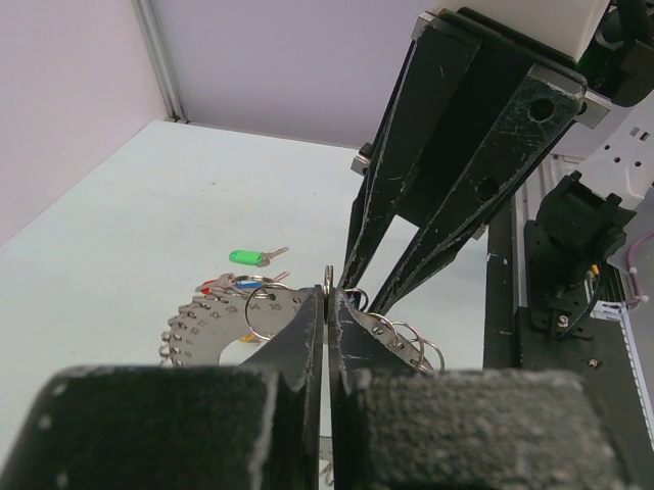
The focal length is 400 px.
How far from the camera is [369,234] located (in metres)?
0.17

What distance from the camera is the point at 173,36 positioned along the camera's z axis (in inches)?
31.00

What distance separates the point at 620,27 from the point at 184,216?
22.70 inches

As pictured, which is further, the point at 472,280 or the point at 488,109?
the point at 472,280

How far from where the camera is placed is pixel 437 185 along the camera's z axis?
175 millimetres

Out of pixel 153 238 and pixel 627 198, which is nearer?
pixel 627 198

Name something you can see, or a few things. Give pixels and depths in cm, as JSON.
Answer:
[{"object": "green key", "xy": [245, 257], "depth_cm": 56.5}]

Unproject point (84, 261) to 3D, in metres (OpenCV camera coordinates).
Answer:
(-0.354, 0.020, 0.569)

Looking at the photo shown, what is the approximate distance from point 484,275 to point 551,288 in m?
0.08

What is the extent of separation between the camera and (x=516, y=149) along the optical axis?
0.479 feet

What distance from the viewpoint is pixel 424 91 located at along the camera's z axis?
151 mm

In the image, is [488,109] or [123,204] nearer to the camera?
[488,109]

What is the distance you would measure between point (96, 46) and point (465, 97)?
0.76 m

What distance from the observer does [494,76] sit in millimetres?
144

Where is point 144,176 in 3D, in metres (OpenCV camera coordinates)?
(-0.333, -0.129, 0.710)

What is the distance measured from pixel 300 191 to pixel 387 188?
52.1 cm

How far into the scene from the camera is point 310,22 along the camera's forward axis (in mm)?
699

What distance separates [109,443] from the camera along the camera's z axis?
0.03m
